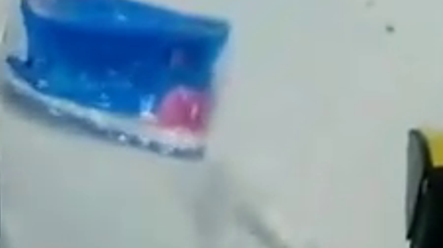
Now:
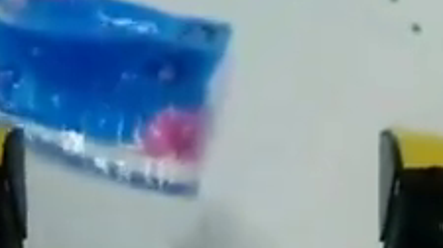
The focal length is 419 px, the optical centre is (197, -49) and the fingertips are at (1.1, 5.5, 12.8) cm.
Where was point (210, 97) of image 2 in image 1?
[214, 80]
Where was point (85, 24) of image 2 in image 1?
[107, 18]
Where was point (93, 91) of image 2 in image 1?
[114, 74]
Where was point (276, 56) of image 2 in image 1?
[269, 49]
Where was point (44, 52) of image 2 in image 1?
[73, 41]
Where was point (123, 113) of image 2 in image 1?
[139, 92]
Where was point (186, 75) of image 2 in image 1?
[193, 62]
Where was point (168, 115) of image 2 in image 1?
[178, 94]
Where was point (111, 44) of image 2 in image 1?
[129, 35]
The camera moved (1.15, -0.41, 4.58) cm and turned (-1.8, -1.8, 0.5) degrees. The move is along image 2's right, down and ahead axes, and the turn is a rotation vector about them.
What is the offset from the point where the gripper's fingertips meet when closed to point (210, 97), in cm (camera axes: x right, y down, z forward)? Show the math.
Same point in image 1: (214, 80)
Lens distortion: small
Corrected for the turn = (214, 80) rotated by (1.8, 1.8, -0.5) degrees = (228, 66)
Shift in y = 66 − 97 = -31 px
Pixels from centre = 66 − (-49) = 115 px
Depth = (focal length × move down − pixels from centre × move ahead) / shift = (419 × (-0.41) − 115 × 4.58) / (-31) = (-171.79 − 526.7) / (-31) = -698.49 / (-31) = 22.5 cm
Right of the camera ≈ 0.7 cm
Down from the camera ≈ 8.2 cm
From the fingertips = (right, down, depth) − fingertips = (0.7, 8.2, 22.5) − (1.1, 5.5, 12.8) = (-0.4, 2.7, 9.7) cm
If I closed now, would that point be between the fingertips? no
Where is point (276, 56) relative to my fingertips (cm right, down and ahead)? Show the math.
Same point in image 1: (269, 49)
Lens distortion: small
Corrected for the turn = (269, 49) rotated by (1.8, 1.8, -0.5) degrees = (283, 35)
Shift in y = 35 − 56 = -21 px
Pixels from centre = 35 − (-49) = 84 px
Depth = (focal length × move down − pixels from centre × move ahead) / shift = (419 × (-0.41) − 84 × 4.58) / (-21) = (-171.79 − 384.72) / (-21) = -556.51 / (-21) = 26.5 cm
Right of the camera ≈ 5.2 cm
Down from the camera ≈ 6.9 cm
From the fingertips = (right, down, depth) − fingertips = (5.2, 6.9, 26.5) − (1.1, 5.5, 12.8) = (4.1, 1.4, 13.7) cm
If I closed now, would that point be between the fingertips? no
